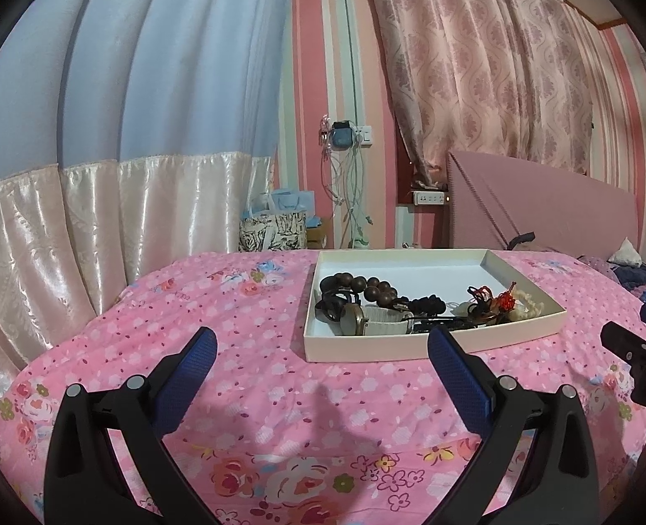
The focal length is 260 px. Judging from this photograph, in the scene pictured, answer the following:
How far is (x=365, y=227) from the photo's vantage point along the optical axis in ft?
3.832

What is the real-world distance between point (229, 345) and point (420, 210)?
1078 millimetres

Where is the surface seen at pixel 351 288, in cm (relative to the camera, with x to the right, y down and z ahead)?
(3.3, 3.1, 30.4)

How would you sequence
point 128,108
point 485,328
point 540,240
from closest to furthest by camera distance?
1. point 485,328
2. point 128,108
3. point 540,240

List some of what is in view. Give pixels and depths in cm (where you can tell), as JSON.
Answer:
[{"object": "red-knotted charm", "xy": [504, 301], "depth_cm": 26.4}, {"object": "shallow white tray", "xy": [388, 348], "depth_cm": 22.9}, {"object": "dark wooden bead bracelet", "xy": [358, 284]}, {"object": "white strap", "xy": [375, 324], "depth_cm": 24.5}]

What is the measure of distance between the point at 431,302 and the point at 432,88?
42.20 inches

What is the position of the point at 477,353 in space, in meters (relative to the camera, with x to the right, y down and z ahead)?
(0.165, 0.098, 0.225)

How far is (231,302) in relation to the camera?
0.338 m

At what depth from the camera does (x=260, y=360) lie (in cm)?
24.2

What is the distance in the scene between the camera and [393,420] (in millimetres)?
168

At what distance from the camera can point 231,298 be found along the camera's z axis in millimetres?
348

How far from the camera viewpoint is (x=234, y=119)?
56.5 cm

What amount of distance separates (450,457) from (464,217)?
1052 mm

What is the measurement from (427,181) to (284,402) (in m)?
1.129

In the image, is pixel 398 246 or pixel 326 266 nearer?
pixel 326 266

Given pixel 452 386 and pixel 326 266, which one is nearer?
pixel 452 386

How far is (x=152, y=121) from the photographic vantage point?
370 mm

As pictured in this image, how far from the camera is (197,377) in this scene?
0.079 m
